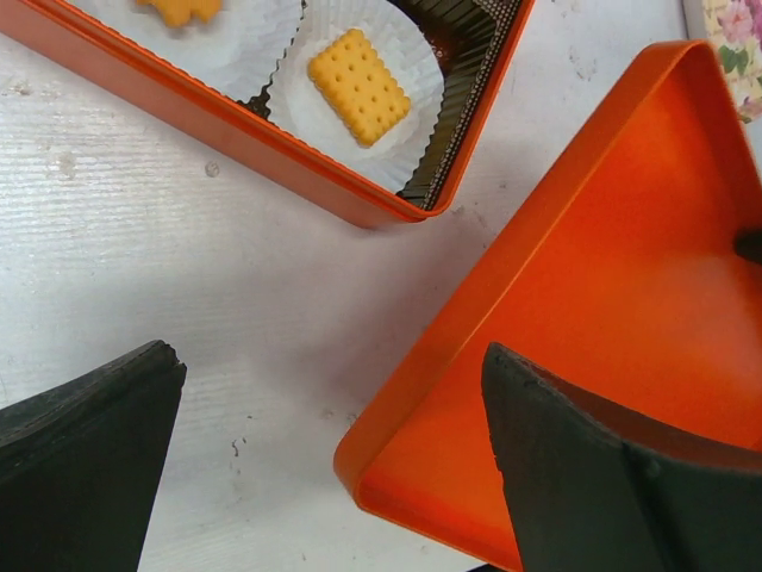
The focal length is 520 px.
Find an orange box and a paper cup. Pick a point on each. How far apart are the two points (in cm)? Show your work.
Orange box: pixel (611, 286), depth ≈ 21.4 cm
Paper cup: pixel (303, 113), depth ≈ 24.0 cm
Difference in the image plane ≈ 15.4 cm
Depth difference = 24.0 - 21.4 = 2.6 cm
Total distance = √(difference in the image plane² + depth difference²) = √(15.4² + 2.6²) = 15.6 cm
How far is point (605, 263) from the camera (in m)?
0.208
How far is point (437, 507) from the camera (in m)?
0.207
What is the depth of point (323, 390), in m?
0.262
